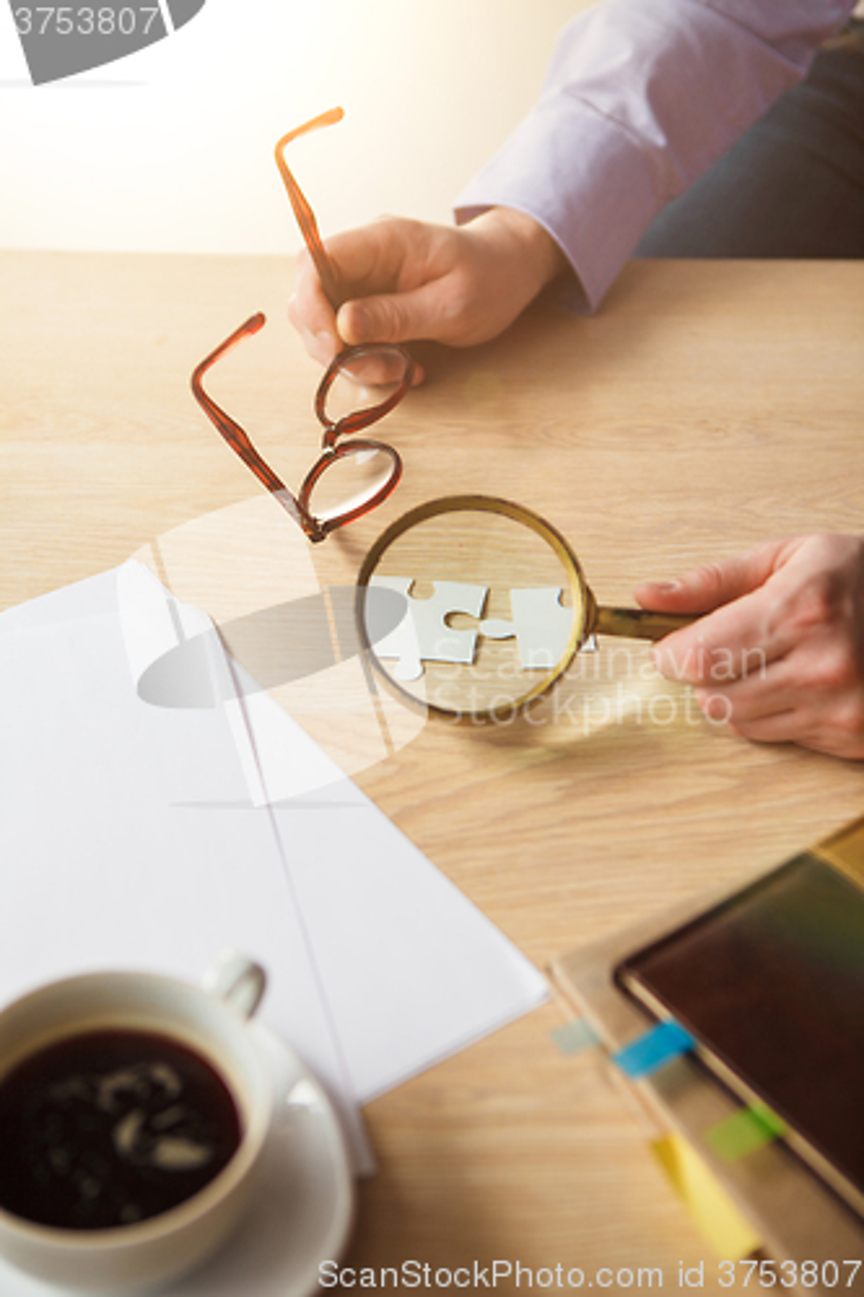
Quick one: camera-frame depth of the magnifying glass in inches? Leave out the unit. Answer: 18.2
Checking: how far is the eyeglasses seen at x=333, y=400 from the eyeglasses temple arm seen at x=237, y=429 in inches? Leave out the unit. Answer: 2.2
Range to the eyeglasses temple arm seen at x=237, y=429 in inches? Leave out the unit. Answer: 20.1
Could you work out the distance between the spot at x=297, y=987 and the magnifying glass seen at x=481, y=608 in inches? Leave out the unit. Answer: 6.2
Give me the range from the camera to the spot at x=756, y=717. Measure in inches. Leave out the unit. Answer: 17.0
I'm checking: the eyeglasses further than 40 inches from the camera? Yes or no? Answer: no
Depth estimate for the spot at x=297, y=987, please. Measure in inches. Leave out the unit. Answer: 14.4
